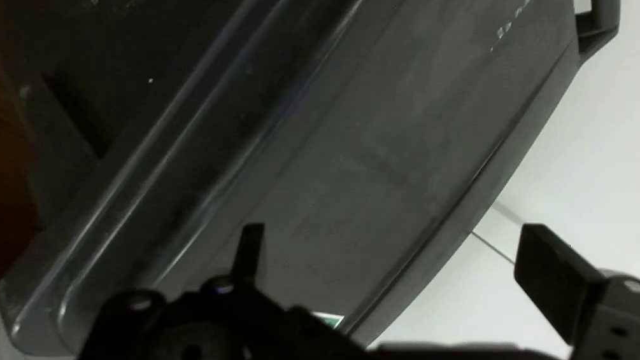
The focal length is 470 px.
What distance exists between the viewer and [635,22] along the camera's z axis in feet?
2.356

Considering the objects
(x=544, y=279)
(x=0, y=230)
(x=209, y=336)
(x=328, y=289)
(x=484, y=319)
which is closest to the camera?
(x=209, y=336)

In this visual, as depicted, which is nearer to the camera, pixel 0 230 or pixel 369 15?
pixel 369 15

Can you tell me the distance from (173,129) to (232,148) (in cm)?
3.9

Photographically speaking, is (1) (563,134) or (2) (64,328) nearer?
(2) (64,328)

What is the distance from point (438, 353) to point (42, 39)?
0.520 metres

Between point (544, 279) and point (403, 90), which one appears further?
point (403, 90)

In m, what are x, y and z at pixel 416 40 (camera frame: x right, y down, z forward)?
(0.068, -0.100, 0.340)

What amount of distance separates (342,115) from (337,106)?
0.013 m

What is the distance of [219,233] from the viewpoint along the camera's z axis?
0.297 m

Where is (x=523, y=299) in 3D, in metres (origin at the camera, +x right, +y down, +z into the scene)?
(0.292, 0.173, 0.681)

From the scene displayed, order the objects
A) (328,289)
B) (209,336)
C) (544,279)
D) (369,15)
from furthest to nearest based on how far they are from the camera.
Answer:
(328,289) > (369,15) > (544,279) > (209,336)

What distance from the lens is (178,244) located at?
297 mm

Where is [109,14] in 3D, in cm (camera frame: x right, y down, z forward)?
(-19.3, -15.1, 42.3)

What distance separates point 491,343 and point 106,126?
0.594 metres

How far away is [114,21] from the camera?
0.414m

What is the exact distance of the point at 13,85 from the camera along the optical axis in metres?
0.480

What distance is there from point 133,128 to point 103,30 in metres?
0.163

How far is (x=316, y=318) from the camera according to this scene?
9.4 centimetres

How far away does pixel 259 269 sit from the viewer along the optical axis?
0.131m

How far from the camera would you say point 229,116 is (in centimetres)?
30.2

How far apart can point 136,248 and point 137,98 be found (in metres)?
0.115

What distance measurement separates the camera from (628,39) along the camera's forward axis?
2.349ft
